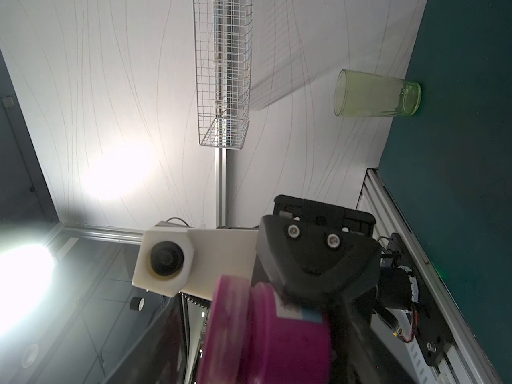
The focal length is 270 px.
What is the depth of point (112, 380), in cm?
6.8
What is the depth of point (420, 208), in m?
0.493
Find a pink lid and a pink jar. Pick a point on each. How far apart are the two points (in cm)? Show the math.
Pink lid: pixel (226, 324), depth ≈ 7.8 cm
Pink jar: pixel (266, 352), depth ≈ 7.6 cm
Difference in the image plane ≈ 1.3 cm
Depth difference = 7.8 - 7.6 = 0.2 cm
Total distance = √(difference in the image plane² + depth difference²) = √(1.3² + 0.2²) = 1.3 cm
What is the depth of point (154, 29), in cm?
64.1
